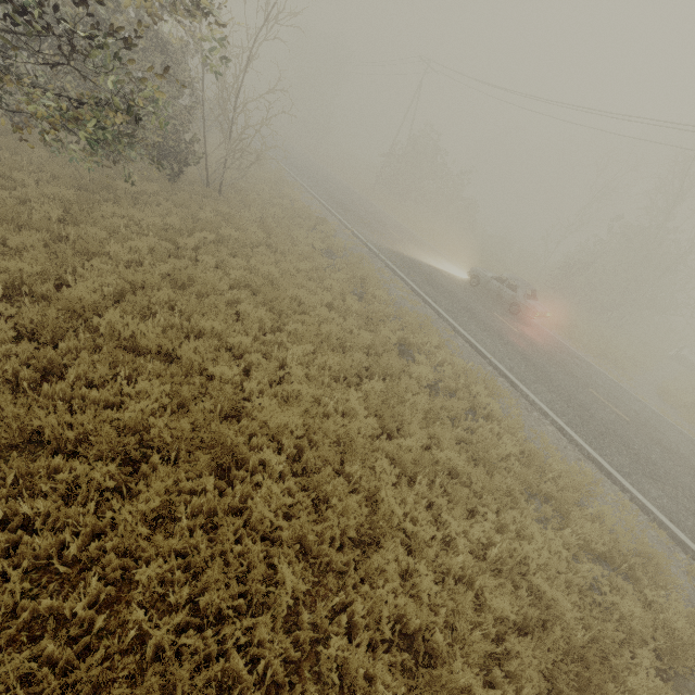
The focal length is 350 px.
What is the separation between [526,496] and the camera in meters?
6.68

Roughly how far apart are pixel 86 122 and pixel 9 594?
6.50 meters

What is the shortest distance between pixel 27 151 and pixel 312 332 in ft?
38.9

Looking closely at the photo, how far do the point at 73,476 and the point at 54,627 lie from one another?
1.57 m

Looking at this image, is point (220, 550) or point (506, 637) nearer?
point (220, 550)

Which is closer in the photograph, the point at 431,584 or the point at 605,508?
the point at 431,584

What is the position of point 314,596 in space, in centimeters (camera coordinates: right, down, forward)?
(-41, 310, 432)

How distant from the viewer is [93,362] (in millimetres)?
5617

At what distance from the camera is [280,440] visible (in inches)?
230

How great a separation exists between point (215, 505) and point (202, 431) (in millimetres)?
1007

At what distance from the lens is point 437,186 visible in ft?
114

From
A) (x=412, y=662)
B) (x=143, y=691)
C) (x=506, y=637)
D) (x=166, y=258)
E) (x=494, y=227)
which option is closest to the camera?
(x=143, y=691)

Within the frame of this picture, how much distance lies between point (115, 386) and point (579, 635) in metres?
7.54

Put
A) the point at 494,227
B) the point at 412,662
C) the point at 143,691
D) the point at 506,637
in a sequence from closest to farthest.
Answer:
1. the point at 143,691
2. the point at 412,662
3. the point at 506,637
4. the point at 494,227

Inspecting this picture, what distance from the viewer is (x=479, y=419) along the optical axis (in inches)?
321

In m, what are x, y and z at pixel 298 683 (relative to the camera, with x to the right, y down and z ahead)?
(-0.51, 3.50, 3.62)

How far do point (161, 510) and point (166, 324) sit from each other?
13.3 feet

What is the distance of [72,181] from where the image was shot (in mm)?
10156

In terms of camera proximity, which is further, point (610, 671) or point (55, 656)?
point (610, 671)

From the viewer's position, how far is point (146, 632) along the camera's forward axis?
3.40 meters

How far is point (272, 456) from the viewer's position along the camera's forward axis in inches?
204

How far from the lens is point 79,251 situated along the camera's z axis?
784 cm
